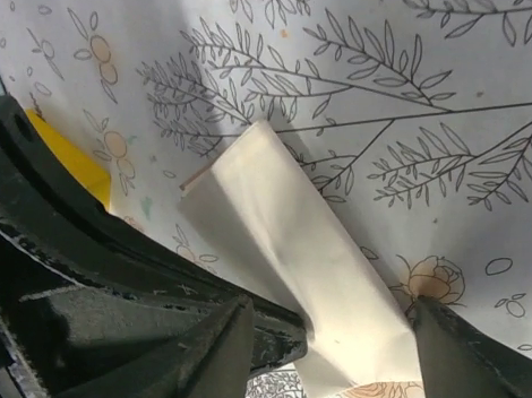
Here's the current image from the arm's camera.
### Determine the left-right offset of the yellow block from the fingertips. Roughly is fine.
left: 10 cm

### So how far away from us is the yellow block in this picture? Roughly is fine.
approximately 20 cm

